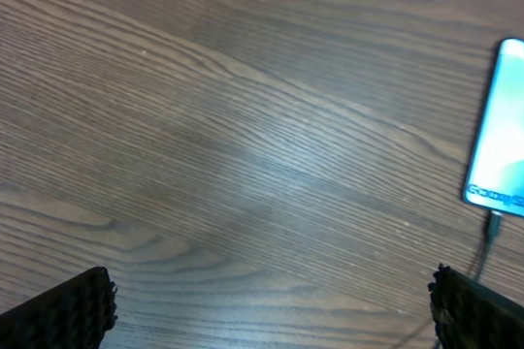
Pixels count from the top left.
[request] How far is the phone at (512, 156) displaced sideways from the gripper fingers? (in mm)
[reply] With respect to the gripper tips, the lateral displacement of the phone at (512, 156) is 229 millimeters to the right.
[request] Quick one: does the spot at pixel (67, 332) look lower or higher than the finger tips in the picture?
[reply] The spot at pixel (67, 332) is lower in the picture.
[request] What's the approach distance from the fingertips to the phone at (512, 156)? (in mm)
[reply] Looking down the gripper's axis, the fingertips are behind the phone at (512, 156) by 196 millimeters.
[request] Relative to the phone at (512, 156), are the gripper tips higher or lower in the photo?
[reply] In the photo, the gripper tips appear lower than the phone at (512, 156).
